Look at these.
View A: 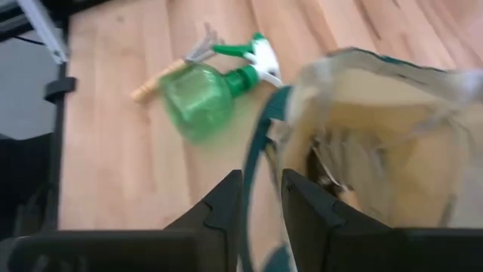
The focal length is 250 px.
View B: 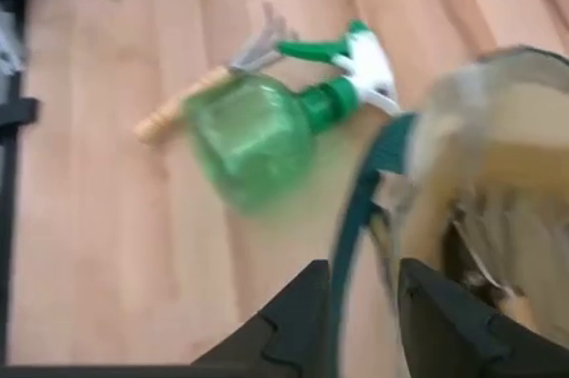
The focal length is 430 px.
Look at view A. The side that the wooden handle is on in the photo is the left.
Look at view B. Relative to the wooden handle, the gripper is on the right.
